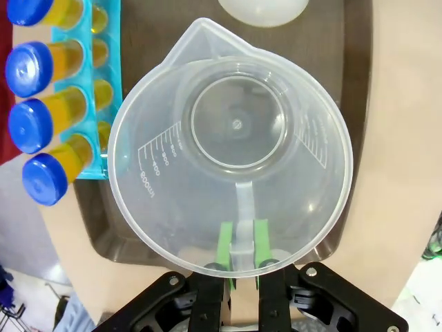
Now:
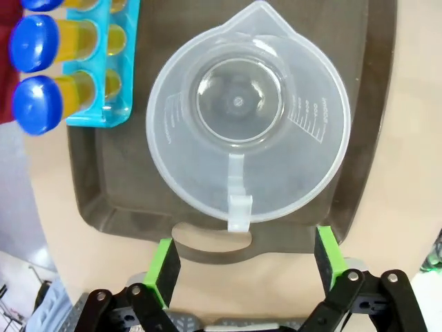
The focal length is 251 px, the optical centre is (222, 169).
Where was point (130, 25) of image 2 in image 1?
[115, 75]
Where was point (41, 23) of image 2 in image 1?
[32, 110]
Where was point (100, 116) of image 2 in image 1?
[100, 171]
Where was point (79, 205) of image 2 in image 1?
[91, 240]
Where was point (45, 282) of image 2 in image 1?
[63, 297]
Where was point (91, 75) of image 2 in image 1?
[85, 137]
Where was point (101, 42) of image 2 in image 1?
[89, 104]
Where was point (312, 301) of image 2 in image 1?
hidden
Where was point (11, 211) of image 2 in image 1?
[22, 232]
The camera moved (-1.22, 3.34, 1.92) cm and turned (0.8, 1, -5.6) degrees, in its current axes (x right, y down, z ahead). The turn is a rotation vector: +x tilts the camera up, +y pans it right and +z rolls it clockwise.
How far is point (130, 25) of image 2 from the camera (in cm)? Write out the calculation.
Match in image 1: (115, 75)
Lens distortion: too large to triangulate
Depth by eye ≈ 17.6 cm
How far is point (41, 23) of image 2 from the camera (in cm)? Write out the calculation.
Match in image 1: (32, 110)
Lens distortion: too large to triangulate
Depth by eye ≈ 8.9 cm
